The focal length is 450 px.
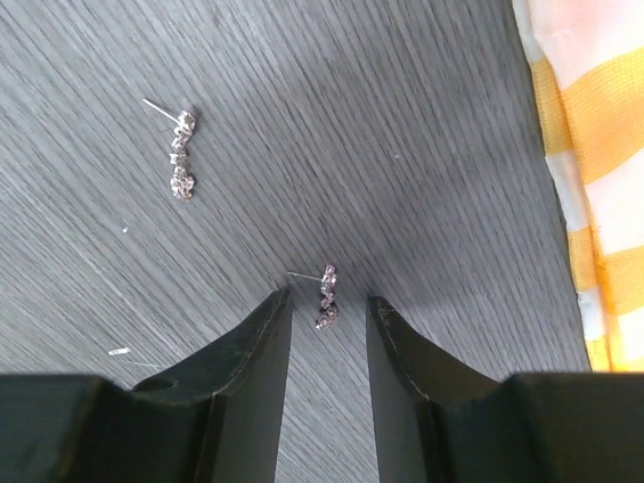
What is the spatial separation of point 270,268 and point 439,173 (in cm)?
6.0

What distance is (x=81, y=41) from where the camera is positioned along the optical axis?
0.358 ft

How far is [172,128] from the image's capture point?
0.394ft

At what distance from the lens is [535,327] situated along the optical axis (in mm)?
155

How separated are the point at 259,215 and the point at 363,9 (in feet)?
0.203

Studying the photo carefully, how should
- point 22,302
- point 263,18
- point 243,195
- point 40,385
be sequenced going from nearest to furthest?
point 40,385 < point 263,18 < point 243,195 < point 22,302

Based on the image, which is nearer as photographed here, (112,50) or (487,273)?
(112,50)

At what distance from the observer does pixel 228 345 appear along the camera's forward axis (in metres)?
0.097

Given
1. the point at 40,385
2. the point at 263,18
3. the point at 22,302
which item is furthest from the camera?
the point at 22,302

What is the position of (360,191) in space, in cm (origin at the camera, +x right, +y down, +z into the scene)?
(1.1, -1.4, 12.9)

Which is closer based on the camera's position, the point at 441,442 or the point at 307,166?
the point at 441,442

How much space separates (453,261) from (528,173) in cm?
3.5

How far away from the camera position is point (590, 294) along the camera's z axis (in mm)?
139

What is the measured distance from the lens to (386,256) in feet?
0.461

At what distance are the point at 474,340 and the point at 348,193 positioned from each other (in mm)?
75

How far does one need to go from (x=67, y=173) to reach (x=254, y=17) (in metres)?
0.069

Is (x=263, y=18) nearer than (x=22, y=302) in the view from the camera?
Yes

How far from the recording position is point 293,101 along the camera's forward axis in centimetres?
11.6

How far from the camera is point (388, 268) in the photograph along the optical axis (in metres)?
0.143

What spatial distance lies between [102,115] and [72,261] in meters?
0.051

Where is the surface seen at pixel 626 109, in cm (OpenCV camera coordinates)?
(7.5, -3.3, 10.8)

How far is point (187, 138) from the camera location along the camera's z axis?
0.389ft

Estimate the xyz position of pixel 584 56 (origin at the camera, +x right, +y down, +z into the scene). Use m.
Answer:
(0.061, -0.043, 0.102)
